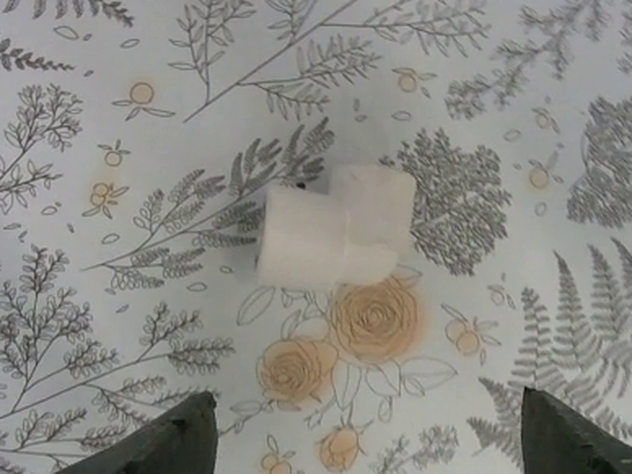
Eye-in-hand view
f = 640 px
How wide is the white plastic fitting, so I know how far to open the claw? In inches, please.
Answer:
~2.2 inches
